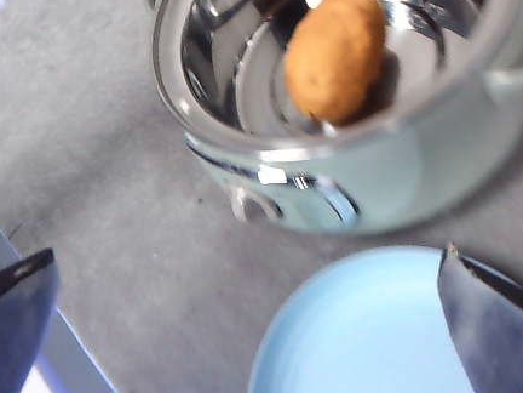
[request] How big a vertical shift, in the gripper frame, aims the gripper at the orange-brown potato in cm? Return JSON. Positive means down.
[reply] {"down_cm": -0.5}
[request] To center the plate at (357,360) on the gripper's axis, what sideways and vertical motion is required in cm? Return JSON. Use signs: + is right and down.
[reply] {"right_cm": 7.0, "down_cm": 17.8}
[request] Suppose you drive the end effector forward by 30 cm. Would you still come up short of the plate? Return JSON.
[reply] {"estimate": false}
[request] From the tips of the fingers, how far forward along the approach axis is the orange-brown potato in cm? Return JSON.
[reply] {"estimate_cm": 23.8}
[request] How far left or right of the fingertips is the orange-brown potato in cm? Return JSON. Count right as positive.
[reply] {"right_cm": 5.4}
